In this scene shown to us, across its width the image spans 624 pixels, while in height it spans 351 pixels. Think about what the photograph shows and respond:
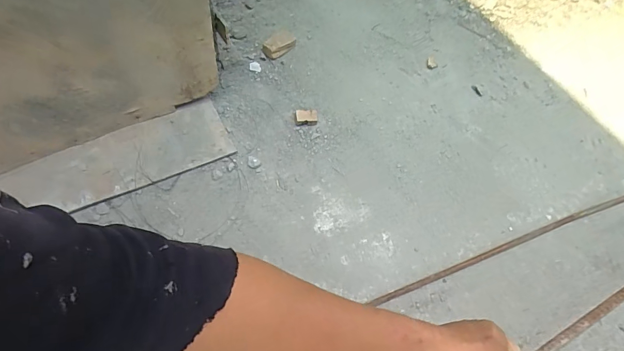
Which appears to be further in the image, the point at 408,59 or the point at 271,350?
the point at 408,59

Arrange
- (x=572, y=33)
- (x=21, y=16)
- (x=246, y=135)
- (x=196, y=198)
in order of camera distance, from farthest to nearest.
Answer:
(x=572, y=33) → (x=246, y=135) → (x=196, y=198) → (x=21, y=16)

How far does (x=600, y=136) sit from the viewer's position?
1006 mm

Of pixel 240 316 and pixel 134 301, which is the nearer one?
pixel 134 301

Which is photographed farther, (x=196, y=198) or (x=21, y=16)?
(x=196, y=198)

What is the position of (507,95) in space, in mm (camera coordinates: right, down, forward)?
(506, -209, 1038)

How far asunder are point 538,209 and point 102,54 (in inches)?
37.51

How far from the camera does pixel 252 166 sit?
2.786ft

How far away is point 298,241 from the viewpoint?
0.783m

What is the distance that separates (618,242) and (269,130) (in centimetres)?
78.1

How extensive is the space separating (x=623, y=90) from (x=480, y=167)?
51.4cm

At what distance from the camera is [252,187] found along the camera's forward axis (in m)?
0.830

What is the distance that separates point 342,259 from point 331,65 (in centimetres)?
53.1

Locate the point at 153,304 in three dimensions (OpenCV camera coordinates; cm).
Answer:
(-10.0, 8.1, 23.9)

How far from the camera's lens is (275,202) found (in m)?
0.821

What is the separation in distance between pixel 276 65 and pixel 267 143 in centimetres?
25.2

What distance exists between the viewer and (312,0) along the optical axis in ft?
3.836

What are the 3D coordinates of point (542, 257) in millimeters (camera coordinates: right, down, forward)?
(458, 163, 822)

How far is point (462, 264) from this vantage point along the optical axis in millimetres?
787

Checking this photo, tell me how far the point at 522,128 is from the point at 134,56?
35.87 inches

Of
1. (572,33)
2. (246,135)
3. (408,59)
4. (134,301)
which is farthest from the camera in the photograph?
(572,33)

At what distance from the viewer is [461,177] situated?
0.904 meters

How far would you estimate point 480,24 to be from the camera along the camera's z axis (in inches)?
46.72
